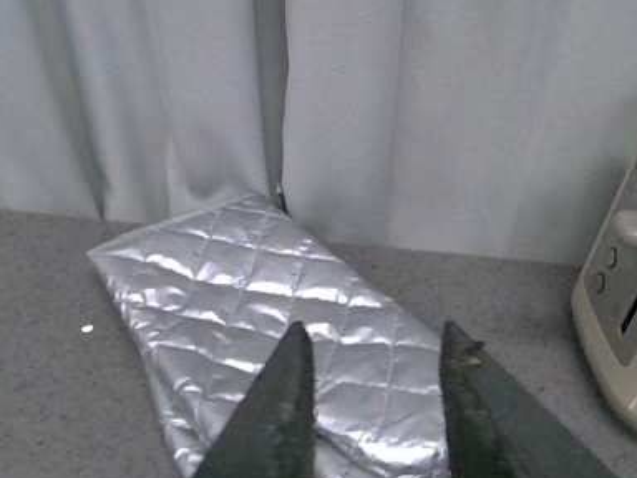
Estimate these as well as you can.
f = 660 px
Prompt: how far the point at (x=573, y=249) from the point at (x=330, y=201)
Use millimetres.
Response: I'd say 208 millimetres.

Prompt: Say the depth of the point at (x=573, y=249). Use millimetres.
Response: Maybe 556 millimetres.

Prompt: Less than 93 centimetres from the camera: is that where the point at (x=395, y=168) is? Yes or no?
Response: yes

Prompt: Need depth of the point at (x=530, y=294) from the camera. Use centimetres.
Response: 53.7 centimetres or so.

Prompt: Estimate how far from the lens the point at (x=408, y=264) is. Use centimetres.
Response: That's 55.5 centimetres.

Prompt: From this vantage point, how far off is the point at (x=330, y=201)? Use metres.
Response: It's about 0.525 metres away.

